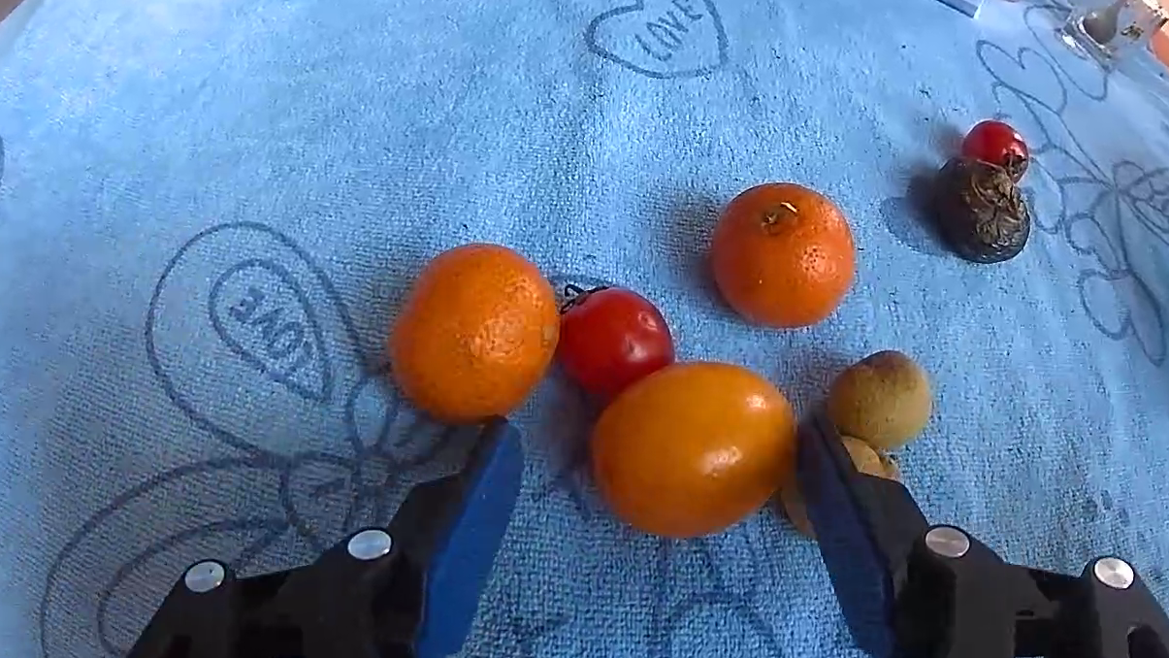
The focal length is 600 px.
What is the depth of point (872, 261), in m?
0.183
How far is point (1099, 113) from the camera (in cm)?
29.0
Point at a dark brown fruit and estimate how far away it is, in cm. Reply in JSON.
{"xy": [981, 208], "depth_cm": 18.4}
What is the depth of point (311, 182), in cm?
15.8
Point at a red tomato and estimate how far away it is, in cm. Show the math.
Location: (613, 340)
Endpoints: (562, 371), (657, 310)
Size in pixels = √((657 − 562)² + (371 − 310)²) = 113 px
Physical size ≈ 2.5 cm
Depth = focal length × physical size ÷ size in pixels = 600 × 2.5 ÷ 113 = 13.3 cm
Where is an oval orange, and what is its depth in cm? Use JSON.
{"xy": [690, 449], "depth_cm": 10.6}
